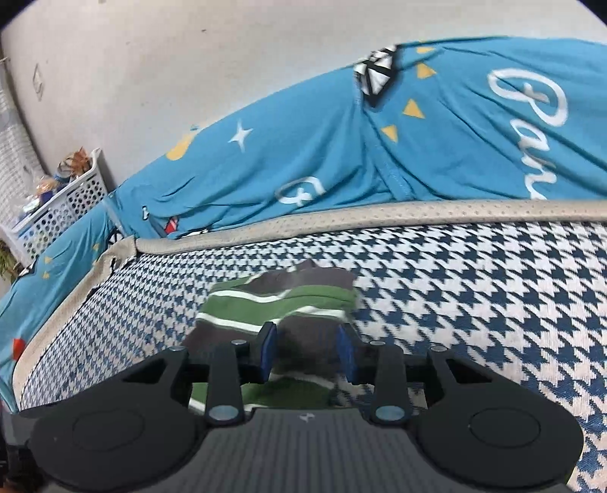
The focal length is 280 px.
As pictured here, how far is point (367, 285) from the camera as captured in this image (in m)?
0.225

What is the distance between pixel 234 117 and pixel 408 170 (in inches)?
10.24

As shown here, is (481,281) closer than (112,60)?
Yes

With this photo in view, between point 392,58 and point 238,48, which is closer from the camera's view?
point 392,58

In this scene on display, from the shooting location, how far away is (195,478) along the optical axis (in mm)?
35

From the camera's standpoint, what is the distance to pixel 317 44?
0.970ft

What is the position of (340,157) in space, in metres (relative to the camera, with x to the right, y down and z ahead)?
(0.036, -0.115, 0.292)

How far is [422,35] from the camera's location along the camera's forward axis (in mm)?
233

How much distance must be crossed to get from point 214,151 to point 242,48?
174 millimetres

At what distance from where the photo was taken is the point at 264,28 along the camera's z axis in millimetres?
301

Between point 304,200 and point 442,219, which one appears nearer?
point 442,219

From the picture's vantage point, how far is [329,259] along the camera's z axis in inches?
10.73

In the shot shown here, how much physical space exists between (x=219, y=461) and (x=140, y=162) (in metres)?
0.773

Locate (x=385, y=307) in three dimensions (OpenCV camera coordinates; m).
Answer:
(0.058, 0.033, 0.201)

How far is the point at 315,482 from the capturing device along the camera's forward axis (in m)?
0.037

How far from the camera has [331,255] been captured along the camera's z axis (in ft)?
0.906

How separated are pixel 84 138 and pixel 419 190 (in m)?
1.016

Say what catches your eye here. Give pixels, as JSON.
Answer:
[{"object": "garment", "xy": [288, 303]}, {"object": "white perforated basket", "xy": [65, 205]}]
